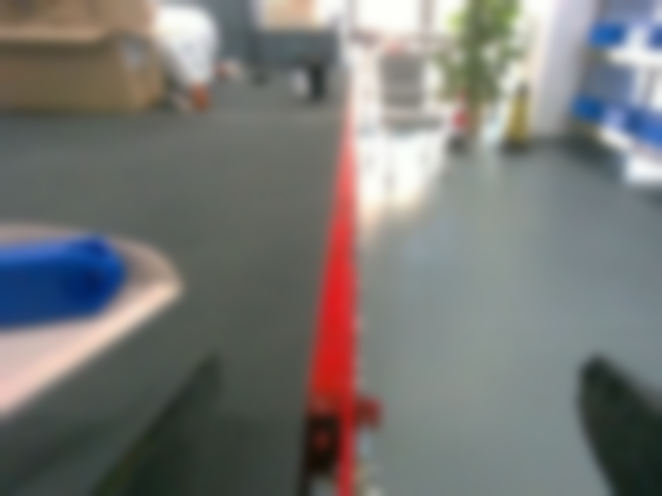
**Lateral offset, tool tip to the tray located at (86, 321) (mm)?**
My estimate is 188 mm left.

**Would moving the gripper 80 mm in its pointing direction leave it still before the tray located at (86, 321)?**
yes

